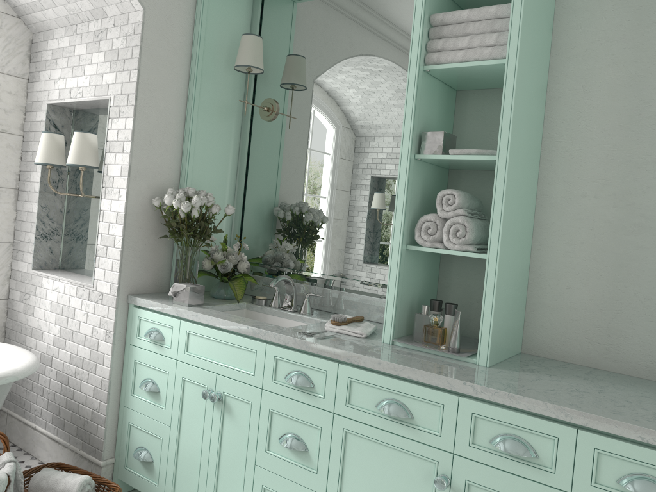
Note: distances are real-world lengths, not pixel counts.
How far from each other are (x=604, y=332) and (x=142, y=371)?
2.35 metres

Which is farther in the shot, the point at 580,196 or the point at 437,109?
the point at 437,109

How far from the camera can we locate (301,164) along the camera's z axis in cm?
347

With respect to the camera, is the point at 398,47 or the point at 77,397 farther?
the point at 77,397

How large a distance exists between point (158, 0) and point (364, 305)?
6.83 ft

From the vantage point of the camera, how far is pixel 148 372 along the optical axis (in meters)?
3.10

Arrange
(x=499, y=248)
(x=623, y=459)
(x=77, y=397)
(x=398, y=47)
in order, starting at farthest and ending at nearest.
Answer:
(x=77, y=397), (x=398, y=47), (x=499, y=248), (x=623, y=459)

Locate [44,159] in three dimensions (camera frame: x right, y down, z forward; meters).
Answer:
(-1.74, -0.38, 3.49)

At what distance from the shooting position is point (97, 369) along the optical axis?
3233 millimetres

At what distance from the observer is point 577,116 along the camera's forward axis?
2565 mm

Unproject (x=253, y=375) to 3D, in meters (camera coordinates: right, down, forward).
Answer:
(-0.35, 0.72, 2.66)

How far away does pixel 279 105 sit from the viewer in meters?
3.59

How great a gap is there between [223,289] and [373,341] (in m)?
1.16

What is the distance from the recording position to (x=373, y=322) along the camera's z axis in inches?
122

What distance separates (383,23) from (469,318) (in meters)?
1.68

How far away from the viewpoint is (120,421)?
127 inches

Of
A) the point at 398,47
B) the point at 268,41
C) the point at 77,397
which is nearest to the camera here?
the point at 398,47

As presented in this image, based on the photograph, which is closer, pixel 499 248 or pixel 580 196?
pixel 499 248

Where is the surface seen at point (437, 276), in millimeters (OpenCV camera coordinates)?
(558, 277, 2899)

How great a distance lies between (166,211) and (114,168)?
0.39 m

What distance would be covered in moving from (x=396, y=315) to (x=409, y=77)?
3.55 ft

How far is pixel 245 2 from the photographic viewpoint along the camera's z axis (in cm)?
370

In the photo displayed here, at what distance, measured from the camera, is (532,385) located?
6.82 feet
